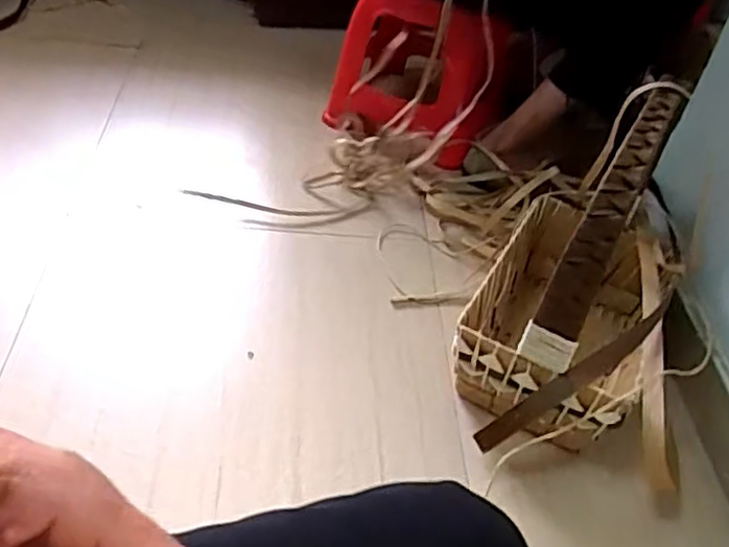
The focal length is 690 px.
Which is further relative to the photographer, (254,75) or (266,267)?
(254,75)

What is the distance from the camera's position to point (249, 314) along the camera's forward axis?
1219mm

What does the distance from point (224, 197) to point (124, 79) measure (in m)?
0.618

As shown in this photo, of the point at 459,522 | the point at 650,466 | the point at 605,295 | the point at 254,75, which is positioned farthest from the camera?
the point at 254,75

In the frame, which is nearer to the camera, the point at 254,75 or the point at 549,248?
the point at 549,248

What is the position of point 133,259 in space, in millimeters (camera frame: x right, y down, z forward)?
(-432, -26, 1290)

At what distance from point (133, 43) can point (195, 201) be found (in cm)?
64.5

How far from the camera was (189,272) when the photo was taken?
1.255 m

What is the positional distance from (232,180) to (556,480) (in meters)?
0.776

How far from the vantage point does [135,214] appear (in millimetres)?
1255

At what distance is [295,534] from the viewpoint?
393mm

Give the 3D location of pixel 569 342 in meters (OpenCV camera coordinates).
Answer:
(0.231, 0.078, 0.776)

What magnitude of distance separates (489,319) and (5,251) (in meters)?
1.091

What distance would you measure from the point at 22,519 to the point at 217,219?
102.8 cm

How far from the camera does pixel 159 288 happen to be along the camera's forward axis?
1282 mm

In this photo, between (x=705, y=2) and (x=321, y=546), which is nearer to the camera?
(x=321, y=546)

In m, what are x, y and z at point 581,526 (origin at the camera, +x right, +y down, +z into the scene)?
(0.281, 0.329, 0.896)

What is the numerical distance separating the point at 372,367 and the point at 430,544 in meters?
0.744

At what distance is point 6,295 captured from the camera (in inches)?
57.20

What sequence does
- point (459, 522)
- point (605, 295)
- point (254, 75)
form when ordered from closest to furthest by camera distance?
point (459, 522) < point (605, 295) < point (254, 75)

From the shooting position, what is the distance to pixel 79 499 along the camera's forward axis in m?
0.217

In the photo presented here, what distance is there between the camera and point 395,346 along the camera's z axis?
3.646 feet

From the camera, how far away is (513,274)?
3.551 feet
